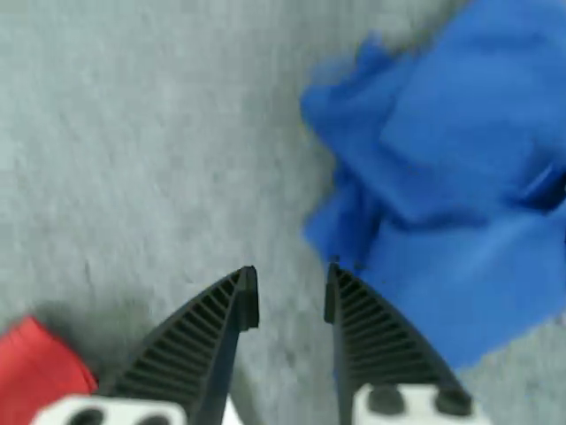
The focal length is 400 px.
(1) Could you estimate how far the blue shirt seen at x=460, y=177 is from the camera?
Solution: 0.228 metres
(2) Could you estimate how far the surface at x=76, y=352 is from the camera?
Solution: 0.259 metres
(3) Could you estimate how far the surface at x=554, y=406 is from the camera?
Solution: 0.238 metres
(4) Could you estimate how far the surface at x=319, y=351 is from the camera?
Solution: 0.248 metres
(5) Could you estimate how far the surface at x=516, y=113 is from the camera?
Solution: 0.225 metres
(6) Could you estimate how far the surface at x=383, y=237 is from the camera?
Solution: 0.226 metres
